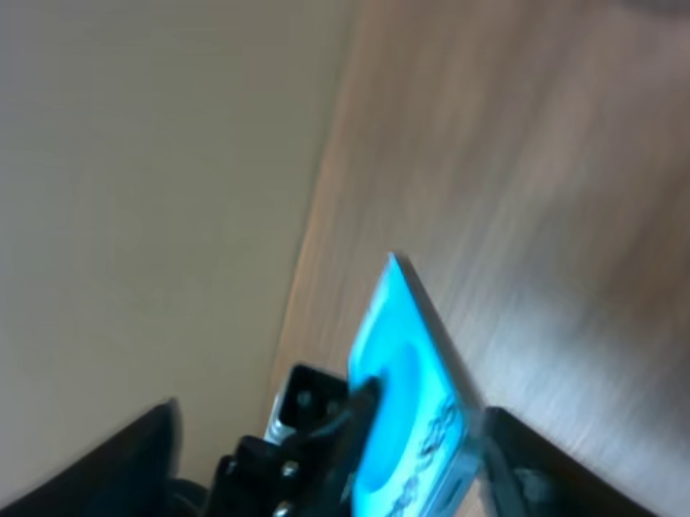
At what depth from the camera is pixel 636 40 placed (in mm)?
280

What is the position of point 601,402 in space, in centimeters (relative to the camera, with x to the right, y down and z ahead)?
(17.8, 10.0, 32.8)

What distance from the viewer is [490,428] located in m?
0.094

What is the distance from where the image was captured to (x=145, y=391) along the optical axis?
612 mm

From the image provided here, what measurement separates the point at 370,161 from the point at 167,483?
426 millimetres

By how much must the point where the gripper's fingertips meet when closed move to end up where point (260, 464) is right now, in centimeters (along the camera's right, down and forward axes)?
(-3.5, 5.8, 11.4)

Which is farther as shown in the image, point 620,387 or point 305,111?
point 305,111

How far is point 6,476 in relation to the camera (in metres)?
0.555

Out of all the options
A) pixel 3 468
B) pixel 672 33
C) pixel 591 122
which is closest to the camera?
pixel 672 33

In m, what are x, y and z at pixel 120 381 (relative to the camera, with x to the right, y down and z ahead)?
(-0.283, 0.154, 0.576)

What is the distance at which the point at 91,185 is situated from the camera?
1.353ft

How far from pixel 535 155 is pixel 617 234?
0.079 m

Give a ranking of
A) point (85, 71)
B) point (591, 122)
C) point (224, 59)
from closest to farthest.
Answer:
point (591, 122)
point (85, 71)
point (224, 59)

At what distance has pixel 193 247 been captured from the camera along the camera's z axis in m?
0.521

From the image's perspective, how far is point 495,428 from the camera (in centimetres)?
9.1

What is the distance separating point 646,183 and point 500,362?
0.176 metres

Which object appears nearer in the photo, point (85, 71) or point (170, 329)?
point (85, 71)

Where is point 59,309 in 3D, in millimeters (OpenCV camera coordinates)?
(-292, 52, 466)

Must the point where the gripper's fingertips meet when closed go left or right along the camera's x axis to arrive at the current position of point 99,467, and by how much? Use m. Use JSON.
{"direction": "left", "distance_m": 0.032}

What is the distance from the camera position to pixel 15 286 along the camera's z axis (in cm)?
42.4

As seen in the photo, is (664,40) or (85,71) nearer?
(664,40)

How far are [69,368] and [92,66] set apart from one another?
338mm

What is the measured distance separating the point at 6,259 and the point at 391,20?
41.3 cm

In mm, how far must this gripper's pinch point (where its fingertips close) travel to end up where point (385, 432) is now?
83

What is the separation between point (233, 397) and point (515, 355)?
494mm

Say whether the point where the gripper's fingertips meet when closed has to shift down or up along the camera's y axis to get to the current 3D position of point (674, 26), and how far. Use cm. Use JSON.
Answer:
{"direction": "up", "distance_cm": 16.5}

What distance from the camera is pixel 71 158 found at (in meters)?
0.389
